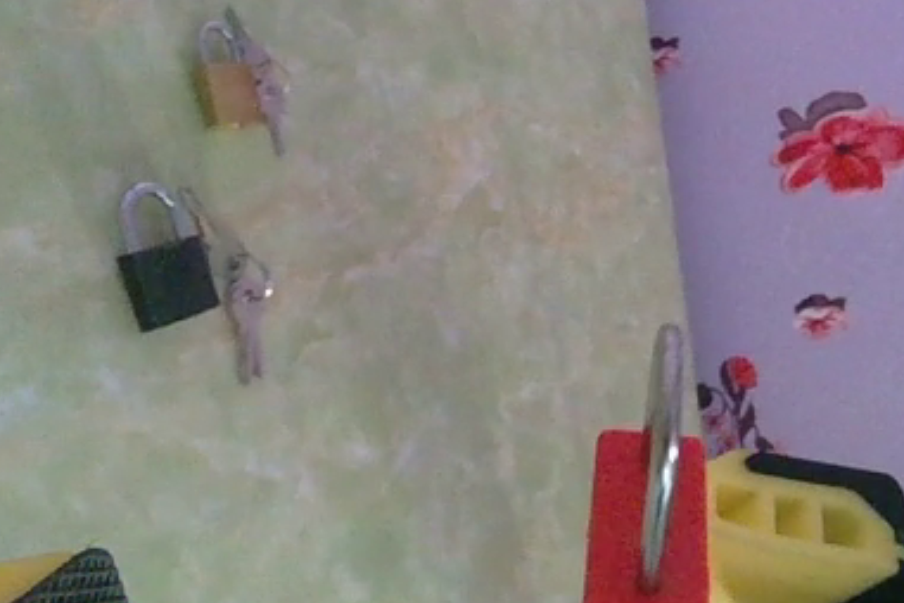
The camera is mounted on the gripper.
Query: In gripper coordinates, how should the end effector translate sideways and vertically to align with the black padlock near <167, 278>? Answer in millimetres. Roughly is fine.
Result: 145 left, 95 down
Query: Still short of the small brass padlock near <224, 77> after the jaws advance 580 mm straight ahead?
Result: no
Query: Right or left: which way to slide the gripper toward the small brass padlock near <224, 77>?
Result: left
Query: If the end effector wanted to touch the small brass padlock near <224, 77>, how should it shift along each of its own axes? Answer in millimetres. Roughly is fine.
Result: 141 left, 46 down, 284 forward
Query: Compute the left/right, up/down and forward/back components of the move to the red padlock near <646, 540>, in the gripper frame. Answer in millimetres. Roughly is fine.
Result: 11 right, 40 down, 39 forward
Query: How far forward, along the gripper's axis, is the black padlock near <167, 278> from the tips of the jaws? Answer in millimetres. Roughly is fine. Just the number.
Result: 210
